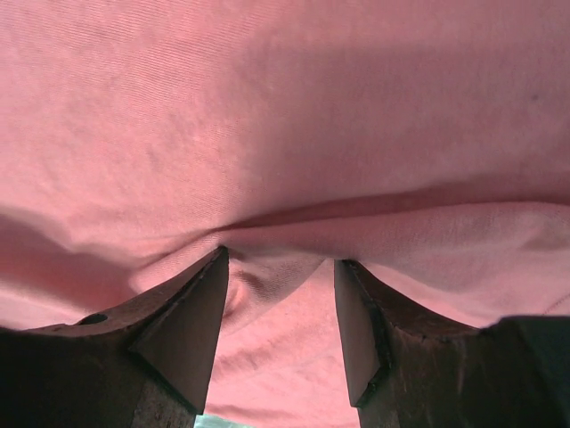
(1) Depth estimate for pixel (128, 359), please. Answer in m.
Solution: 0.061 metres.
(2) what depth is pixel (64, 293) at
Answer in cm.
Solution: 16.3 centimetres.
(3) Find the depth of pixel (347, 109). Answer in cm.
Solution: 10.3 centimetres.
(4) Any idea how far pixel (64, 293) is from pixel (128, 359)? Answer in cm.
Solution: 13.0 centimetres.
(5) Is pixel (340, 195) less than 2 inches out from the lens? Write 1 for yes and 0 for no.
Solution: 0
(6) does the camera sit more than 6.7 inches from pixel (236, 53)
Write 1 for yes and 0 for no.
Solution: 0
